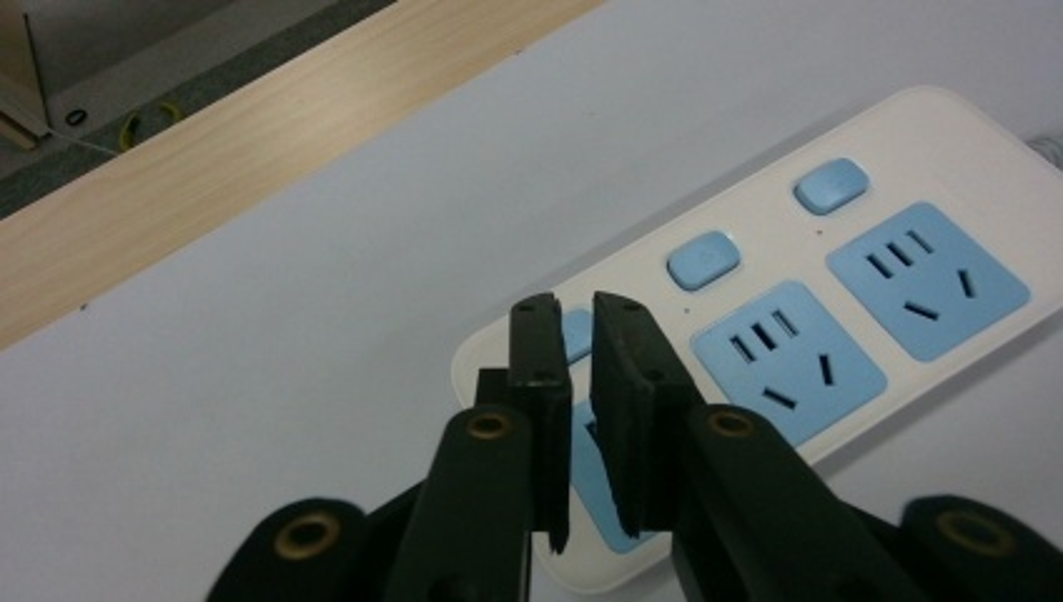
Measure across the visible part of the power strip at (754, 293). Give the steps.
Physical span ~ 7.0 cm
Edges: (699, 205), (847, 441)
Span in pixels = sqrt((847 - 699)**2 + (441 - 205)**2) = 279 px
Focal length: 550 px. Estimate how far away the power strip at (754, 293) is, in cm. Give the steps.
Distance from the camera = focal length * physical span / span in pixels = 550 * 7.0 / 279 = 13.8 cm
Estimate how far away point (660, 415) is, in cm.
7.6
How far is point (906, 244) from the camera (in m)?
0.14
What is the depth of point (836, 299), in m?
0.14
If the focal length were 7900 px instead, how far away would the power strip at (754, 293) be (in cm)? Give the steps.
Distance from the camera = focal length * physical span / span in pixels = 7900 * 7.0 / 279 = 198.2 cm
